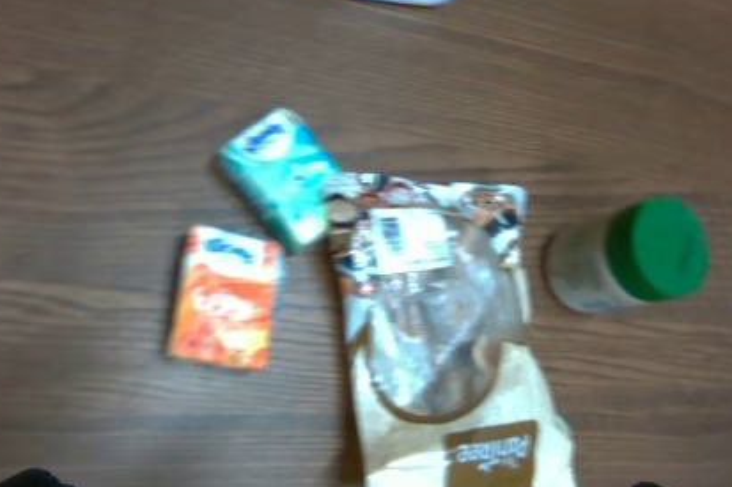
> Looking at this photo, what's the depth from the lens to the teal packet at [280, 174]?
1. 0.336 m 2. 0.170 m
1
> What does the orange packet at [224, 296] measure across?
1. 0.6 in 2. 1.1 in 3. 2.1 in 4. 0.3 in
3
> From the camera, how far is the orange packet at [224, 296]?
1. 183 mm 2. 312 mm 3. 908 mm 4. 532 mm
2
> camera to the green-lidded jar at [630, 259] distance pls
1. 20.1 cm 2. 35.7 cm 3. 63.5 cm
2
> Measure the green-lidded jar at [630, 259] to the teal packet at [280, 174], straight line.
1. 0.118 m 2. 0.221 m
2
